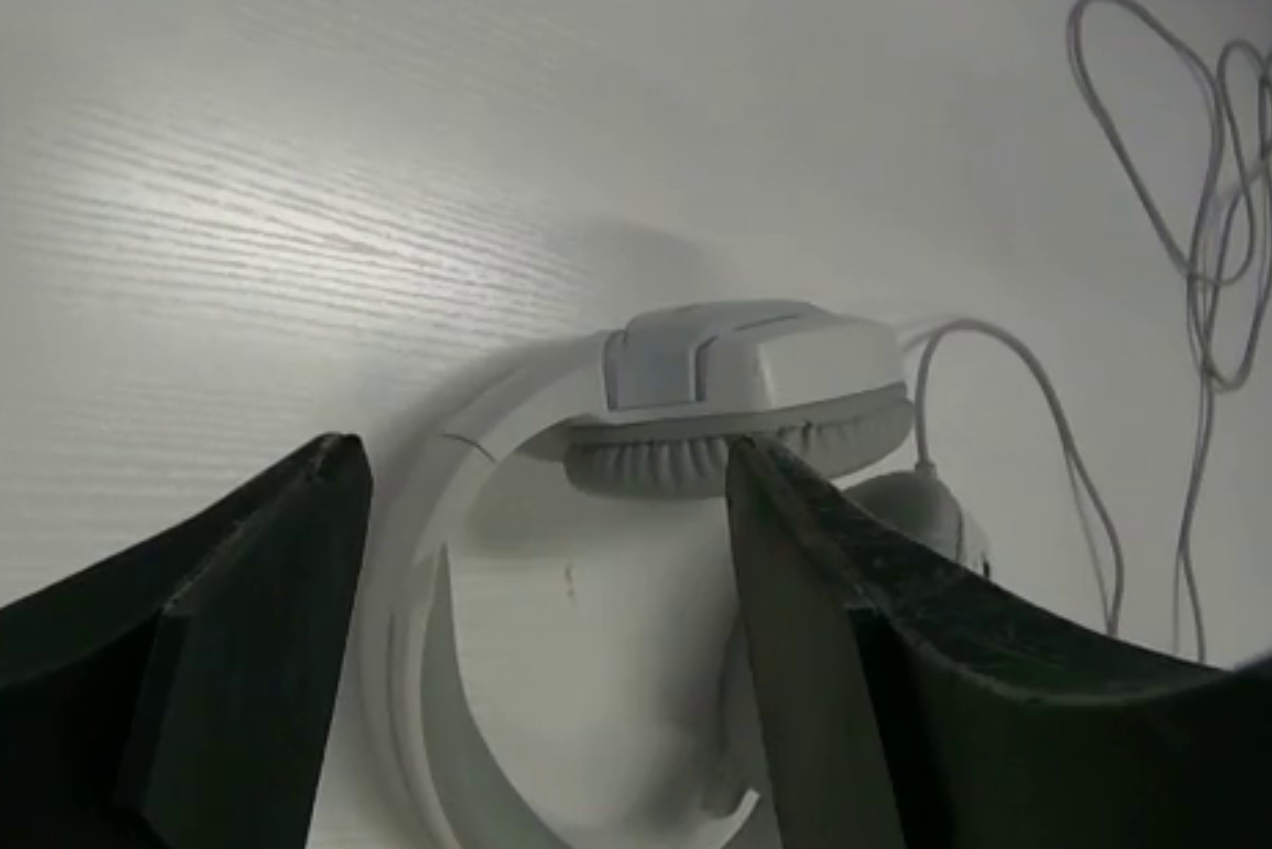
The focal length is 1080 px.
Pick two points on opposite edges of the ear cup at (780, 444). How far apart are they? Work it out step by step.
Real span: about 11.0 cm
Endpoints: (566, 474), (909, 427)
Span in pixels = sqrt((909 - 566)^2 + (474 - 427)^2) = 346 px
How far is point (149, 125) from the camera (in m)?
0.292
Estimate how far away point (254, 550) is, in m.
0.103
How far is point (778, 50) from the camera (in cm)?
44.6
